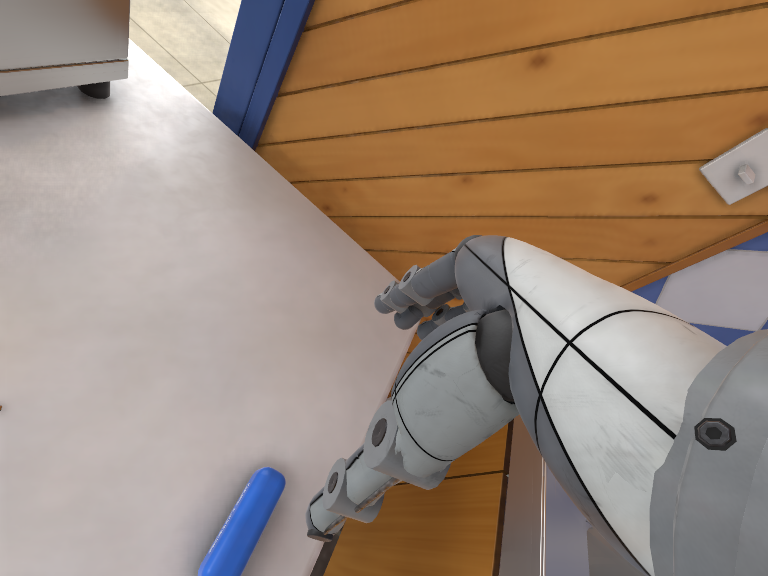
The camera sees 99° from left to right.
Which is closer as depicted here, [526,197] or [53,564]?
[53,564]

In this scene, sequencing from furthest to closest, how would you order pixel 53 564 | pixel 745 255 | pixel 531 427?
pixel 745 255 > pixel 53 564 > pixel 531 427

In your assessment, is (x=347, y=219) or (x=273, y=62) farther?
(x=347, y=219)

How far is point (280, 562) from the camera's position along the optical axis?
40.1cm

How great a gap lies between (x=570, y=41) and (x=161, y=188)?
0.676 metres

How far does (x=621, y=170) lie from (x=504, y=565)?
66.6cm

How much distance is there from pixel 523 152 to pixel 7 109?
2.612 feet

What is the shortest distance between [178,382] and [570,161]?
696 millimetres

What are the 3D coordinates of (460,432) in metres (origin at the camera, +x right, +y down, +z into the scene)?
(0.020, 0.038, 0.088)

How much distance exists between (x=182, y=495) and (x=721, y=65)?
2.854ft

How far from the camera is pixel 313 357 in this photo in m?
0.560

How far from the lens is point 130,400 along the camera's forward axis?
39.4cm

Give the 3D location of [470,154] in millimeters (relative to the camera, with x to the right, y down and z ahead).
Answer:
(163, -252, 621)

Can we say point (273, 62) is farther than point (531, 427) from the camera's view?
Yes

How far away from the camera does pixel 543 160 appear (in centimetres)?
58.3

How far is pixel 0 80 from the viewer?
1.387 feet

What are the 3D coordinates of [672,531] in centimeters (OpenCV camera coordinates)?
(3.9, 3.3, 4.4)

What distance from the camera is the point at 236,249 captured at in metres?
0.575

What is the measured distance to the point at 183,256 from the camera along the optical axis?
51.5cm

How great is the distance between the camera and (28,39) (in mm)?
416

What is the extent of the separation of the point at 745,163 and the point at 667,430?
2.241 feet

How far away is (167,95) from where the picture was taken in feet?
2.142

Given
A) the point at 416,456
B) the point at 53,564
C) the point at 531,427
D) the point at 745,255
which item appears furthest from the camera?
the point at 745,255
